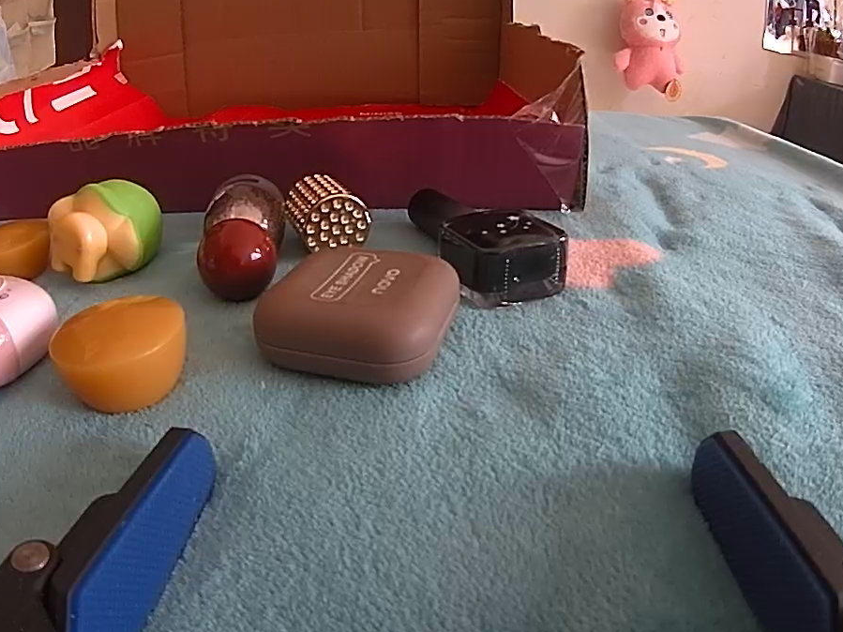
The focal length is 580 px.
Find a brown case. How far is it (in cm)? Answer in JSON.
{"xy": [355, 315], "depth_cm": 13.5}
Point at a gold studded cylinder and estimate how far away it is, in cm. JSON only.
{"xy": [329, 218], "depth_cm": 20.0}
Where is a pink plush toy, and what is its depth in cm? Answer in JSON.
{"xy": [647, 22], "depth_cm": 113.7}
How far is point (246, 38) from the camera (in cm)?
44.6
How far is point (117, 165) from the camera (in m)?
0.227
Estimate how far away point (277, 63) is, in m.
0.457
